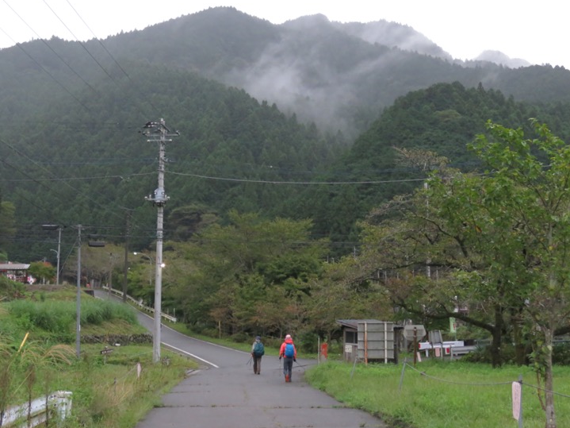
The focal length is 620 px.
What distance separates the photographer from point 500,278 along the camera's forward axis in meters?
8.79

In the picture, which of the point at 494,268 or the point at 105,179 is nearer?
the point at 494,268

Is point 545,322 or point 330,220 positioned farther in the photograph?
point 330,220

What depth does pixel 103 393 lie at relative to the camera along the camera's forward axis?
10827 millimetres

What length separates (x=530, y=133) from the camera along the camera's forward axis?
1829 inches

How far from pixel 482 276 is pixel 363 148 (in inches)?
2225

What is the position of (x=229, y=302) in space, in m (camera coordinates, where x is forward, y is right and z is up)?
(50.69, -4.55, -7.28)

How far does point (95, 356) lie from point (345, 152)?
5510cm

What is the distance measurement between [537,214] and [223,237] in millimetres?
45138

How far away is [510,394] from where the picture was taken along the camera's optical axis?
492 inches

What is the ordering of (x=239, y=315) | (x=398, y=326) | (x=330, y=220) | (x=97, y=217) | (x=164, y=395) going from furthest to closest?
(x=97, y=217)
(x=330, y=220)
(x=239, y=315)
(x=398, y=326)
(x=164, y=395)

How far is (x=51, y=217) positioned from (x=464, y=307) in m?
46.9

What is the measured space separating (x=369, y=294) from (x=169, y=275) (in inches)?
1445

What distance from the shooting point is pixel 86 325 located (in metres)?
36.6

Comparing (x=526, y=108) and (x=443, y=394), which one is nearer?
(x=443, y=394)

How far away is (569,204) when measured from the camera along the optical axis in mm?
9159

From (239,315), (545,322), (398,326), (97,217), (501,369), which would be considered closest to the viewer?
(545,322)

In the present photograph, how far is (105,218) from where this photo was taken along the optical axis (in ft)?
246

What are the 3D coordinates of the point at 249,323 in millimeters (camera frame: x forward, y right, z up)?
(47387, -2735, -8382)

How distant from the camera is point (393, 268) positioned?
2432 cm

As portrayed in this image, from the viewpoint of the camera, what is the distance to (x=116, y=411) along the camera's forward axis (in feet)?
36.0

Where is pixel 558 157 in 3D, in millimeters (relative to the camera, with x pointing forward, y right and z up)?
(8461, 3720, 765)

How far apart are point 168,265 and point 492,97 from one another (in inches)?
1471
